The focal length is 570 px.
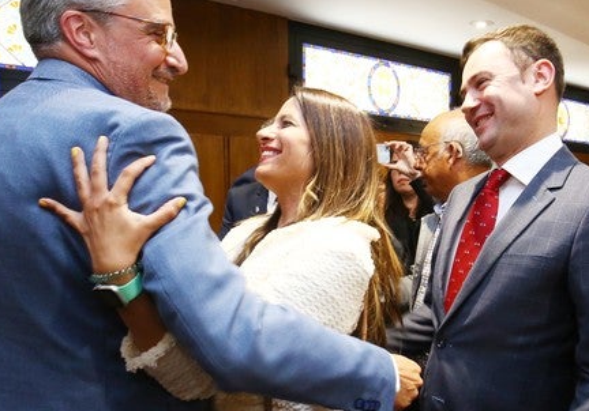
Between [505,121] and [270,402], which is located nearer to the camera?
[270,402]

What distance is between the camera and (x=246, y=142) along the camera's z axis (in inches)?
190

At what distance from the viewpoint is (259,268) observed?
1137 mm

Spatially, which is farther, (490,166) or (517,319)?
(490,166)

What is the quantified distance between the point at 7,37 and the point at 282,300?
354 cm

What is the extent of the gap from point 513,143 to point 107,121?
0.91m

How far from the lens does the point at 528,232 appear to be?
1.14 meters

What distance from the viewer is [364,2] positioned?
453 centimetres

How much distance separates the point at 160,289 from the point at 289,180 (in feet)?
2.38

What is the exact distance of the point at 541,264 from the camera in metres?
1.09

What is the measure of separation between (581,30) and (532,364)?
4803 mm

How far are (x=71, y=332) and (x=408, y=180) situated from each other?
7.80ft

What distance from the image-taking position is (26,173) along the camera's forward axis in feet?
2.67

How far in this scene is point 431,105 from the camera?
20.3ft

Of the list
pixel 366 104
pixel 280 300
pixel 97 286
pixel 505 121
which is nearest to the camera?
pixel 97 286

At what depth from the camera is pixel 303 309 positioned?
1.04 metres

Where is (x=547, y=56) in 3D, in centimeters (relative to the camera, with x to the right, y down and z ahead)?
(59, -35, 133)

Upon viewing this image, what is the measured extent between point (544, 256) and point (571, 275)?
0.06 metres

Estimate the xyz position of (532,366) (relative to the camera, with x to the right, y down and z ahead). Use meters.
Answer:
(0.47, 0.32, 1.11)

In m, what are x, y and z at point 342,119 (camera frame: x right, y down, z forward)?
(0.12, -0.22, 1.46)

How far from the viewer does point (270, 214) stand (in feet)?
5.27

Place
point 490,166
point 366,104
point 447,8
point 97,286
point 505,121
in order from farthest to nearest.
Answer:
point 366,104 → point 447,8 → point 490,166 → point 505,121 → point 97,286
